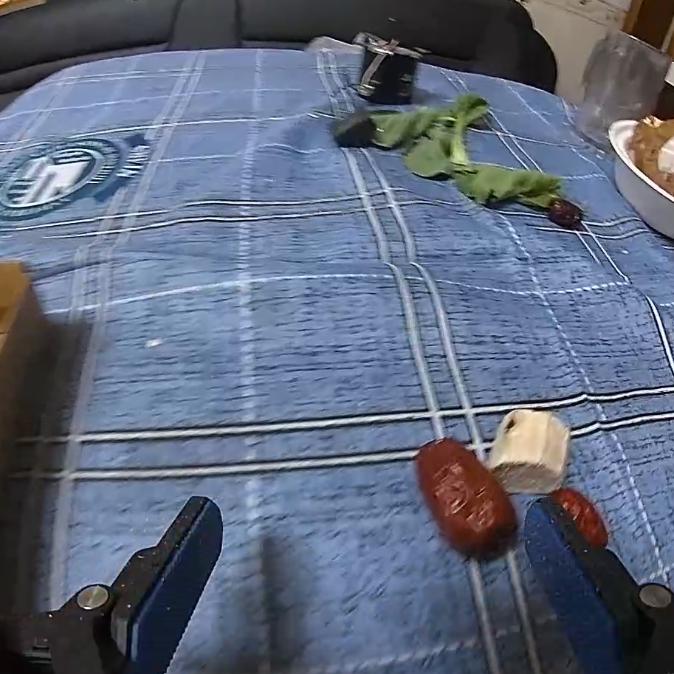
Width across the wrinkled red date @ (472, 509), please. Measure in millimetres.
about 23 millimeters
How much distance separates the camera from the wrinkled red date @ (472, 509), in millimetres?
about 134 millimeters
If I drew a straight line from the wrinkled red date @ (472, 509) to the white bowl @ (661, 210), how long would it be, in millimetres?
about 313 millimeters
